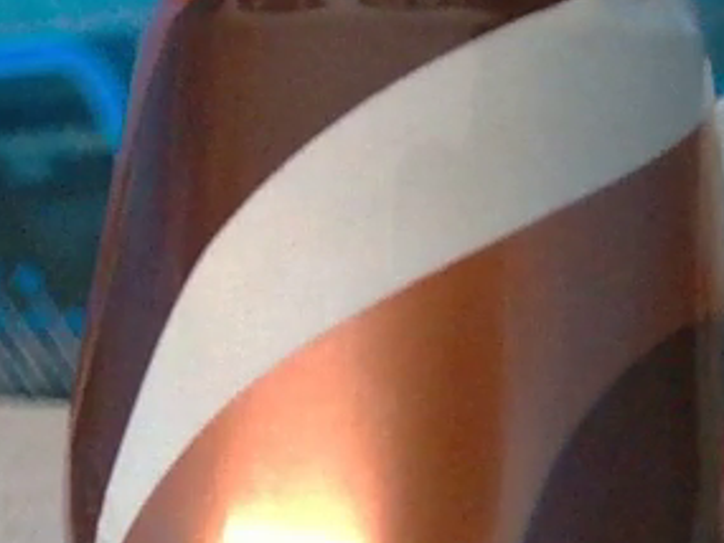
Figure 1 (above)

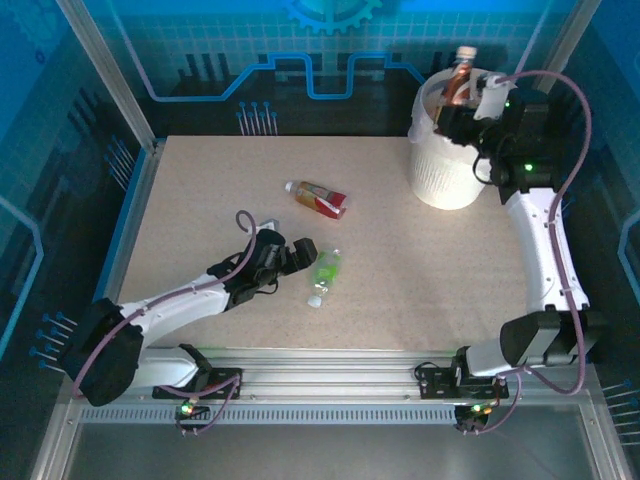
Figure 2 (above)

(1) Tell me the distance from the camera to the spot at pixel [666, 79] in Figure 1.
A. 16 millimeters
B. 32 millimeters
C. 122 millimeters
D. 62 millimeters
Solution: D
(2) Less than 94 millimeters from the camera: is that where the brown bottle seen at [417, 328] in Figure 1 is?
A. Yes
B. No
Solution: A
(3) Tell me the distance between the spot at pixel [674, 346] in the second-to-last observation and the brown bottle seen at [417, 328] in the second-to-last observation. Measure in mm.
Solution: 16 millimeters.
